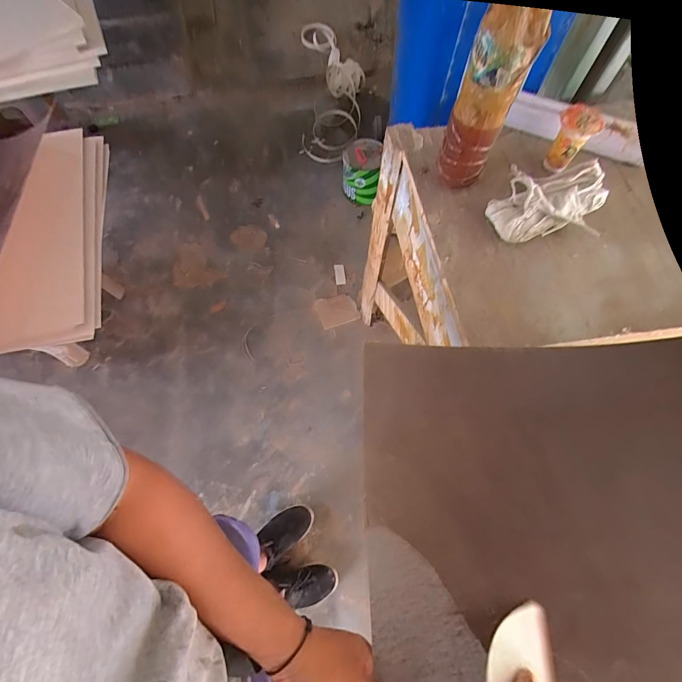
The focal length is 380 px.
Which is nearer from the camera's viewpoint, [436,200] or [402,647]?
[402,647]

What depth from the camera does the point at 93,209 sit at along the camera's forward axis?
3.989 feet

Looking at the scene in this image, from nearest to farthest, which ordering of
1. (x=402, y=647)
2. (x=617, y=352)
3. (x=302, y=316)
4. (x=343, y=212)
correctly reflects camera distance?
(x=402, y=647)
(x=617, y=352)
(x=302, y=316)
(x=343, y=212)

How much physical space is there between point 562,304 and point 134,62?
187.6 cm

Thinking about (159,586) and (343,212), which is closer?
(159,586)

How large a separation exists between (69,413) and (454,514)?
1.330 feet

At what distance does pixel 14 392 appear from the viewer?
289mm

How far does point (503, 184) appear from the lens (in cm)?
69.0

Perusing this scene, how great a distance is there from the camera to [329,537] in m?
1.184

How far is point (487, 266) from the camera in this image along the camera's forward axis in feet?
2.149

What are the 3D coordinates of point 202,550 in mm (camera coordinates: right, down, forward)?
(-122, 184, 330)

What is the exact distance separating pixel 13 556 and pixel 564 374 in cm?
57.0

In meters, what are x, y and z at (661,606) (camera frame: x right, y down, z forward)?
(0.343, 0.285, 0.403)

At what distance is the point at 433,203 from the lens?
2.324 feet

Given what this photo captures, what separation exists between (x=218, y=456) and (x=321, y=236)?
41.15 inches

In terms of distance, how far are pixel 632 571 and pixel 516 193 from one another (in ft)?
1.883

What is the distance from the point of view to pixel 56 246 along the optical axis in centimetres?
128.5

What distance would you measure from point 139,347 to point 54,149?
0.671 m

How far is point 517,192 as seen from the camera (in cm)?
66.4

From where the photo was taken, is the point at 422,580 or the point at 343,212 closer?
the point at 422,580

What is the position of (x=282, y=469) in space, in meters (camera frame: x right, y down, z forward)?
(-0.197, 0.432, 1.264)

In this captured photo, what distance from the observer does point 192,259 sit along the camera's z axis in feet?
5.370

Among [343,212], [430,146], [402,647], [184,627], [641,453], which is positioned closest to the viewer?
[184,627]
